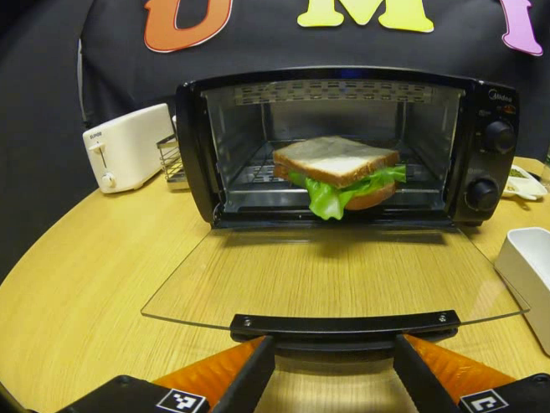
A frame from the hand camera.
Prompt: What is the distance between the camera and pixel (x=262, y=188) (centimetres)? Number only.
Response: 30.1

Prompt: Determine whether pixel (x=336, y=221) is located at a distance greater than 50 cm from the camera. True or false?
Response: False

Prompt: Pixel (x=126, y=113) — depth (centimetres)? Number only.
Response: 64.4

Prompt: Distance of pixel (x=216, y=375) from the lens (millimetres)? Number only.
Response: 94

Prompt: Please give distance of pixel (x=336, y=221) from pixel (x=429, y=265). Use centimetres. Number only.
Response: 10.5

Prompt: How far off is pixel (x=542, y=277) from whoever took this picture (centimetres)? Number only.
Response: 11.1

